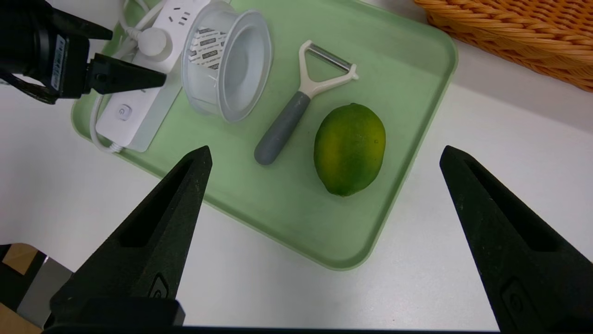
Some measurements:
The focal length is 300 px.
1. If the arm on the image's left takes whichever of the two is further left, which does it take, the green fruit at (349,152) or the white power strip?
The white power strip
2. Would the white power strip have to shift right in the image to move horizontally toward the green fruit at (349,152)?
Yes
